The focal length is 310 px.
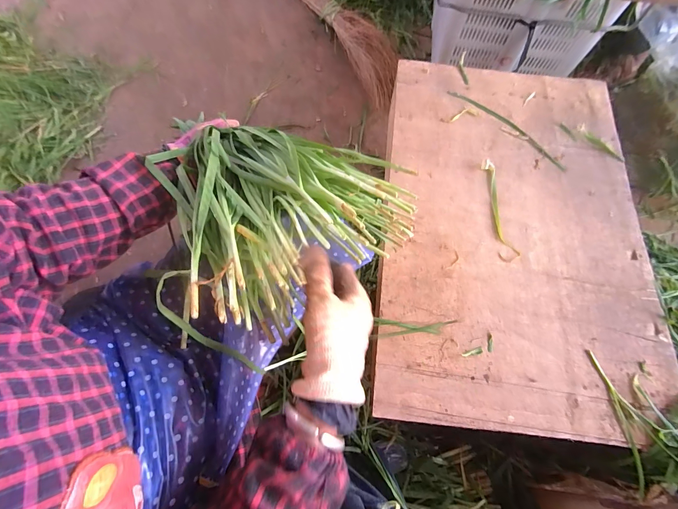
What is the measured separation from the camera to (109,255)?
1.157 feet

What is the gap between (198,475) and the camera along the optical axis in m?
0.291

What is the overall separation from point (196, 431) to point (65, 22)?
1537mm

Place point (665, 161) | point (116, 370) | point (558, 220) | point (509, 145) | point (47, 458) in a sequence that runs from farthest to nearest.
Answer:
point (665, 161) > point (509, 145) > point (558, 220) > point (116, 370) > point (47, 458)

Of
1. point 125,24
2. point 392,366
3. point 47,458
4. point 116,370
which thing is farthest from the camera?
point 125,24

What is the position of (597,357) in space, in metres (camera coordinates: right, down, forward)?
(0.394, 0.157, 0.471)

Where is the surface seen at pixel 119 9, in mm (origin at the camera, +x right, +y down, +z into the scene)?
(-810, -903, 1193)

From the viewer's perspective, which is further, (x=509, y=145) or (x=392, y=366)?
(x=509, y=145)

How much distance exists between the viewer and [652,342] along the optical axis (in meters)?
0.479

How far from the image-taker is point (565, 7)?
30.47 inches

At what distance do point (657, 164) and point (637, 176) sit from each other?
0.064 metres

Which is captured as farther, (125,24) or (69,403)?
(125,24)

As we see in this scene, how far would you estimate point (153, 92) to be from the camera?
39.25 inches

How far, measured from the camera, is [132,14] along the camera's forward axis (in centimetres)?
119.4

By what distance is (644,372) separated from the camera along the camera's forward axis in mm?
463

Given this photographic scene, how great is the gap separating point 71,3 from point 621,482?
2027 mm

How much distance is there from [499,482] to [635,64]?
1315 mm

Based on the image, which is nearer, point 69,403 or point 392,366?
point 69,403

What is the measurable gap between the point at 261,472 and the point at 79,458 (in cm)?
11.4

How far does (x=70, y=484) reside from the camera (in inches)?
7.03

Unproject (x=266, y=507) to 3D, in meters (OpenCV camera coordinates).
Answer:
(-0.051, 0.180, 0.222)

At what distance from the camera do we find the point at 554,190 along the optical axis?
58.7cm

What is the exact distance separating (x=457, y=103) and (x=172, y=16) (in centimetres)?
111.9
